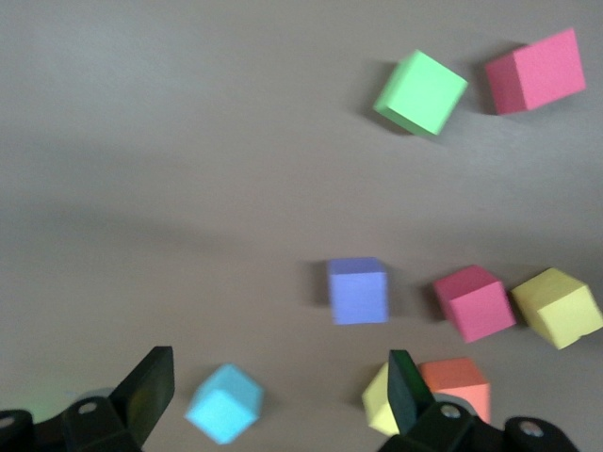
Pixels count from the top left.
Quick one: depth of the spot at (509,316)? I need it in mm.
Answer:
Estimated at 424 millimetres.
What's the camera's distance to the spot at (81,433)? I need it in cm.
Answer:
9.6 centimetres or so.
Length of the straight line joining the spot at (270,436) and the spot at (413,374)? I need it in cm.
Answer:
That's roughly 48.0 centimetres.
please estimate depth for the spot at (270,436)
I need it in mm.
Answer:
I'd say 527 millimetres.
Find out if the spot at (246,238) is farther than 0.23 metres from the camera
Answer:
yes
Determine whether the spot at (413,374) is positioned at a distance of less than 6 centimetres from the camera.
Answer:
no
